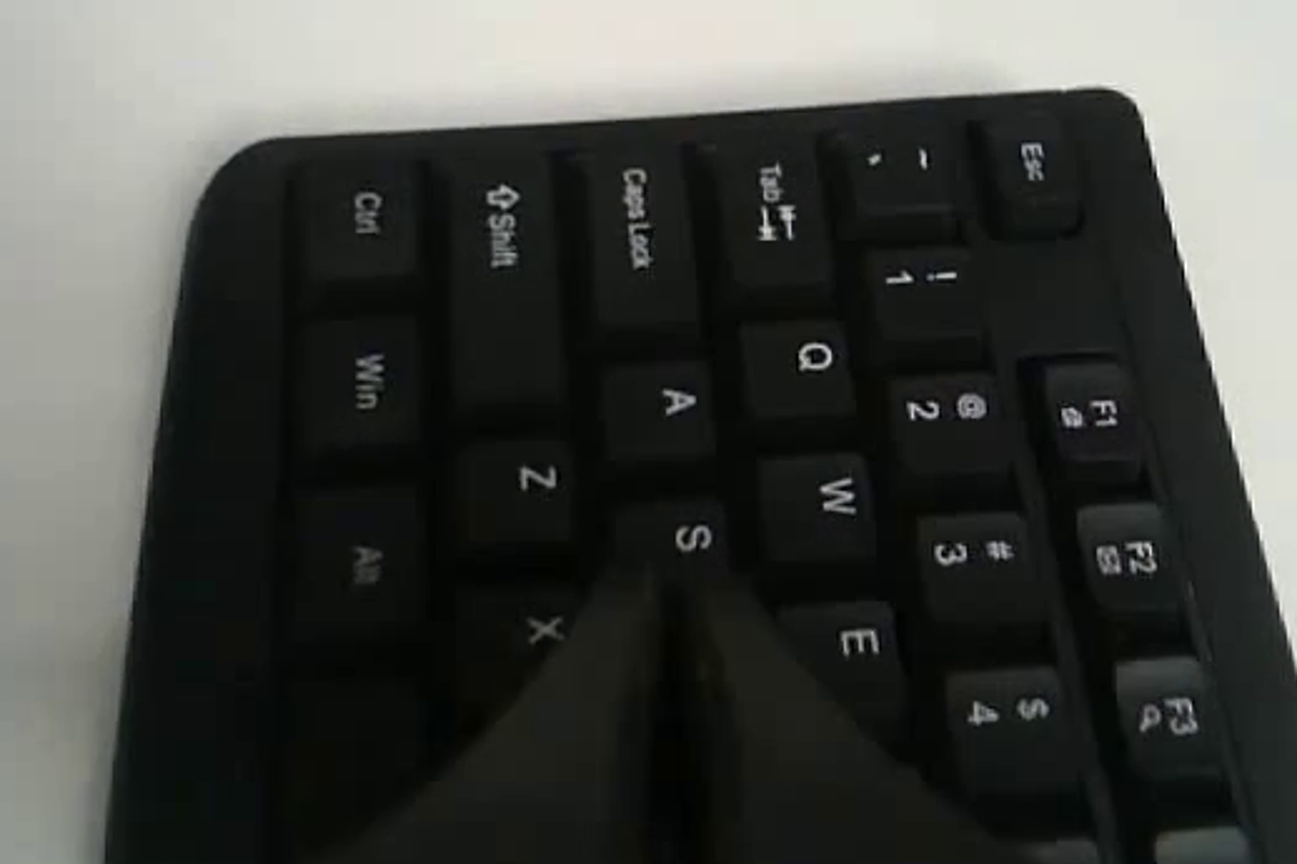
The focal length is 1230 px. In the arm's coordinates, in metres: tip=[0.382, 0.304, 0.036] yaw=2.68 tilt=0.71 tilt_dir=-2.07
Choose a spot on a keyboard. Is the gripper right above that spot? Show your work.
Keyboard: at (870, 359)
Spot straight below the gripper: (647, 743)
Error right in the image ≈ 0.027 m
Error up in the image ≈ 0.048 m
Image right, in the arm's axes = (cos(yaw), sin(yaw)) = (cos(2.68), sin(2.68)) = (-0.895, 0.445)
Image up, in the arm's axes = (-sin(yaw), cos(yaw)) = (-0.445, -0.895)
Move = error right · image right + error up · image up = 0.027 · (-0.895, 0.445) + 0.048 · (-0.445, -0.895) = (-0.046, -0.031) m
Goal = tip + move = (0.382, 0.304) + (-0.046, -0.031) = (0.336, 0.273) m
Distance to move = √((-0.046)² + (-0.031)²) = 0.055 m
Lined up (within 0.02 m)? 0.055 ≥ 0.02, so no
